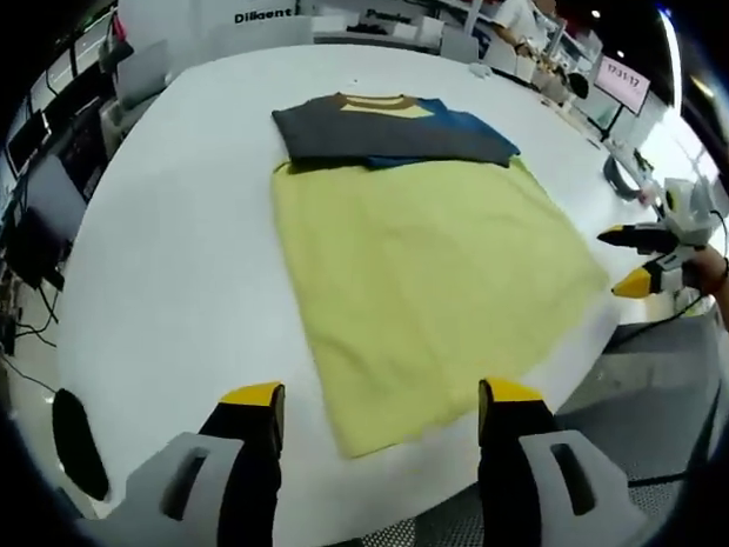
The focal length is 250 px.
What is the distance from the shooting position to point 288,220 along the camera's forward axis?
0.192 metres

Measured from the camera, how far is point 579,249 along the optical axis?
0.796 feet

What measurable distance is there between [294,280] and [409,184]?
0.147 m

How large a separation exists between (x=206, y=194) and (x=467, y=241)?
0.254 metres

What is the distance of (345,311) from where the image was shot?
0.538 feet

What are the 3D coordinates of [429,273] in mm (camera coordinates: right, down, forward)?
(50, 0, 187)

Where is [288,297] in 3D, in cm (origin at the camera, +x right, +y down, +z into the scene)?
(-5.3, 1.6, 16.7)

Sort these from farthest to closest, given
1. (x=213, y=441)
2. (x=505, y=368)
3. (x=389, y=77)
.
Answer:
(x=389, y=77) > (x=505, y=368) > (x=213, y=441)

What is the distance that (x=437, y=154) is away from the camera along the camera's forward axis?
0.266 metres

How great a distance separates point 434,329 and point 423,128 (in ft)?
0.910

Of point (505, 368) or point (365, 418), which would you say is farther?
point (505, 368)

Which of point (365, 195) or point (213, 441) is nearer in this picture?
point (213, 441)

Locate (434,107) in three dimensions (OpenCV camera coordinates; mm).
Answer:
(121, -292, 357)

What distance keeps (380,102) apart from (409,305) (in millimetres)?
335

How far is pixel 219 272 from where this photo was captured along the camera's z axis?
16.8cm

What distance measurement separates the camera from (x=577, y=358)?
6.66 inches

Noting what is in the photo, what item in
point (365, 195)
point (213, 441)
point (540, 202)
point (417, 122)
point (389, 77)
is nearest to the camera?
point (213, 441)

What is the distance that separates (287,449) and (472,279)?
0.184 meters

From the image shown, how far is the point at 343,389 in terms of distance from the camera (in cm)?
14.0

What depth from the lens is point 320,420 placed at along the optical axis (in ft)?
0.430

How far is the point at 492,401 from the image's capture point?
0.082 metres

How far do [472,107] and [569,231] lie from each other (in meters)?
0.352
